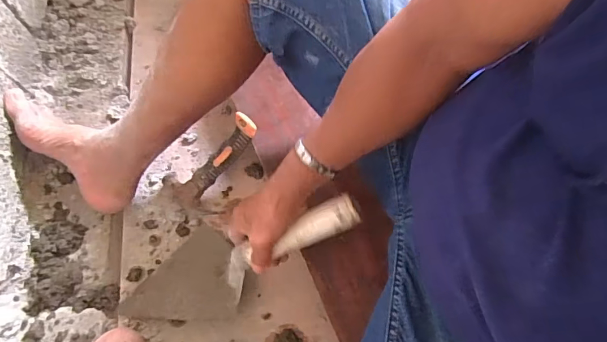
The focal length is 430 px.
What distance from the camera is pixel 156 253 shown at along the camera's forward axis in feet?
2.056

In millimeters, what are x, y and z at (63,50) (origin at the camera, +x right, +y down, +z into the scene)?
(-394, -198, 709)

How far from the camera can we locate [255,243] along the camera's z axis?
1.507 feet

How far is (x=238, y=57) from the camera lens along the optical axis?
0.512 m

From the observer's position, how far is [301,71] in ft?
1.657

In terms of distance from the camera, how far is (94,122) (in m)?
0.688

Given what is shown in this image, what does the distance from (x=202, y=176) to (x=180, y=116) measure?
11.0cm

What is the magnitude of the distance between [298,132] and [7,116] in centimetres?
39.9

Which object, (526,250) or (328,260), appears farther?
(328,260)

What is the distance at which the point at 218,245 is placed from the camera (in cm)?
59.3

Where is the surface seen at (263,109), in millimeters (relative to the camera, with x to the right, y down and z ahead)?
(-58, -90, 636)

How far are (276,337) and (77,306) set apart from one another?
0.280 metres

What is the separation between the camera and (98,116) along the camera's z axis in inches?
27.08

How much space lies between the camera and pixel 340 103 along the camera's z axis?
0.403m

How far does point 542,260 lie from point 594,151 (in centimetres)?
7.4

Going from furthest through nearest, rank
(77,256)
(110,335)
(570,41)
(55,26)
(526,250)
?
(55,26)
(77,256)
(110,335)
(526,250)
(570,41)

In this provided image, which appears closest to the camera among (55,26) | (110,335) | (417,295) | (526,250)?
(526,250)

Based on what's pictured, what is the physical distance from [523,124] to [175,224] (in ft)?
1.653

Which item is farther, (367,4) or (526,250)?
(367,4)

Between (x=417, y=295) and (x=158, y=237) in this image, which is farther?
(x=158, y=237)

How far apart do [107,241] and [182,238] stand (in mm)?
107

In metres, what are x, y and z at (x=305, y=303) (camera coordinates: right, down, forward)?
(0.003, 0.185, 0.605)

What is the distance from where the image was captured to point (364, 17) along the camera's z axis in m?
0.419
